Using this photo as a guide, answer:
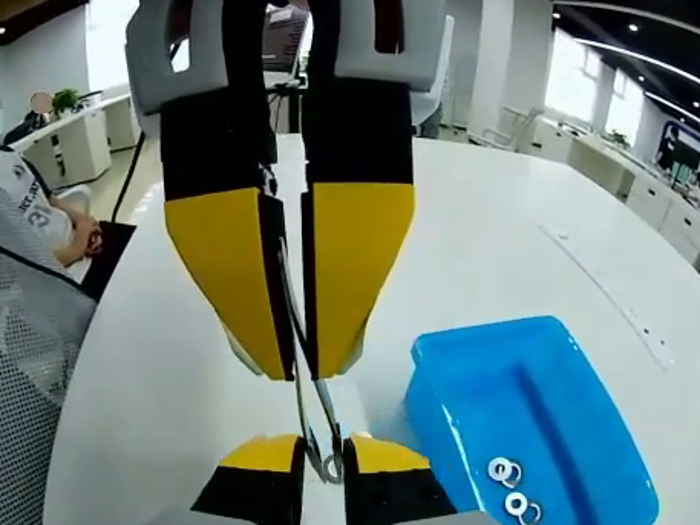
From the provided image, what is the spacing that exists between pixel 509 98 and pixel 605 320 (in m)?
4.274

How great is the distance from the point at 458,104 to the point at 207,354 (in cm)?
483.1

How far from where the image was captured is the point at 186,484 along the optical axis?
13.2 cm

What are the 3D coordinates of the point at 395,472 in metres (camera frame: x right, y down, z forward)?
(0.013, 0.056, 0.074)

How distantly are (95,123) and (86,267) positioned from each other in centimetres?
298.6

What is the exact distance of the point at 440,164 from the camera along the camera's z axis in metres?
0.629

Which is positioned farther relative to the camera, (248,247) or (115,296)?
(115,296)

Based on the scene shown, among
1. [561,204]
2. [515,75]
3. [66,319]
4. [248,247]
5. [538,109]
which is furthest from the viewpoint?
[515,75]

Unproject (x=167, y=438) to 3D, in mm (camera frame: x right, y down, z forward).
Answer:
(-111, 106, 153)

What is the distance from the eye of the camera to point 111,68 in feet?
9.740

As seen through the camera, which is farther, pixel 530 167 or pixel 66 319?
pixel 530 167

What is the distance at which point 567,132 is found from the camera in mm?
2412

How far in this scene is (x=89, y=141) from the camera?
2.295 m

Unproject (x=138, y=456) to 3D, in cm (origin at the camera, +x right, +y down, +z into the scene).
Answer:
(-12.6, 11.5, 13.8)

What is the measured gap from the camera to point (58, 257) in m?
0.558

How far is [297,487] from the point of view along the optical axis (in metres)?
0.072

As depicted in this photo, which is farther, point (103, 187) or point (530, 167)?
point (103, 187)

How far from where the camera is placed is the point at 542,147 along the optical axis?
2834 millimetres

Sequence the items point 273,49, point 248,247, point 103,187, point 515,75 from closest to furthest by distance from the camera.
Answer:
1. point 248,247
2. point 273,49
3. point 103,187
4. point 515,75

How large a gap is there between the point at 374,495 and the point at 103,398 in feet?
0.682

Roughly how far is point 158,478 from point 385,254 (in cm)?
18.1

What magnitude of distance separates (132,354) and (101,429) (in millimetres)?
68

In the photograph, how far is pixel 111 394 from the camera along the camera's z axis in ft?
0.551
